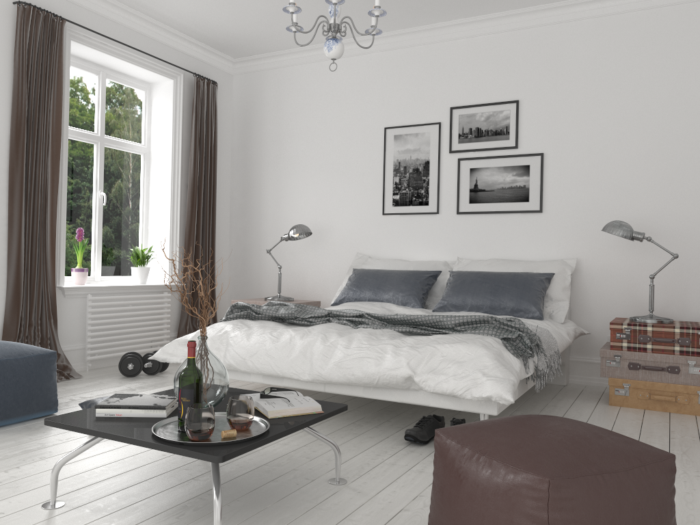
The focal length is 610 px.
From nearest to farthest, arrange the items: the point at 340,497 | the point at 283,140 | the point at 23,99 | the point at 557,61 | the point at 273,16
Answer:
the point at 340,497 < the point at 23,99 < the point at 557,61 < the point at 273,16 < the point at 283,140

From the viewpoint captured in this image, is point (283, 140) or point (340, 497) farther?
point (283, 140)

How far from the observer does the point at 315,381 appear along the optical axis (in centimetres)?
319

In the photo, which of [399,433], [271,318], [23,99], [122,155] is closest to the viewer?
[399,433]

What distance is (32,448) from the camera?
2838 millimetres

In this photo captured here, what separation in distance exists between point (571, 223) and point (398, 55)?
2.20 meters

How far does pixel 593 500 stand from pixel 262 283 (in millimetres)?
4947

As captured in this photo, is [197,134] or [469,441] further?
[197,134]

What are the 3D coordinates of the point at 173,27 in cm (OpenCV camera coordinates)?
(-161, -215, 554)

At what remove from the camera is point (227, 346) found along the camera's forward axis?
3507 millimetres

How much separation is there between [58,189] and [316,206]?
7.58ft

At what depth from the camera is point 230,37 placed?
5.76m

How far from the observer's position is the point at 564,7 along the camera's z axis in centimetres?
485

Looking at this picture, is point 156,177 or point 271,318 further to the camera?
point 156,177

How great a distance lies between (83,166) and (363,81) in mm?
2639

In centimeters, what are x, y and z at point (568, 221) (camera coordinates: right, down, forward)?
(175, -33, 485)

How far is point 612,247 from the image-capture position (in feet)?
15.4

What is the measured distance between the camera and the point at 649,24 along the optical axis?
4599 mm

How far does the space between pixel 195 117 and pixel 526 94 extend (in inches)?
121

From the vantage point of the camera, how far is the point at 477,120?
520cm

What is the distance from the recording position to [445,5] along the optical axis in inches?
195

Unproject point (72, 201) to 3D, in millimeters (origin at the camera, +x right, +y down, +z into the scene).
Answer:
(-2368, -521, 5166)

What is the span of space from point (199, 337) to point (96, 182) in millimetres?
3570
